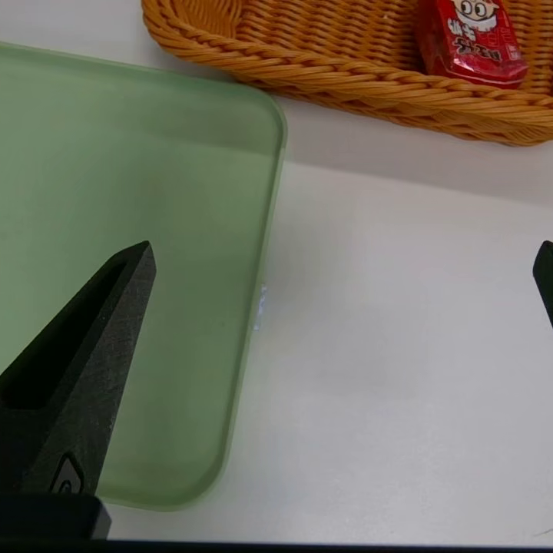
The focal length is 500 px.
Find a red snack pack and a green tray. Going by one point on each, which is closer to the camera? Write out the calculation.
Red snack pack: pixel (465, 31), depth ≈ 29.0 cm
Green tray: pixel (7, 158), depth ≈ 32.5 cm
Compare the depths: 29.0 < 32.5
Closer: red snack pack
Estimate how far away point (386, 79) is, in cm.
25.7
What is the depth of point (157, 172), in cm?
32.8
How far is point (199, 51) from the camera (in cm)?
25.8
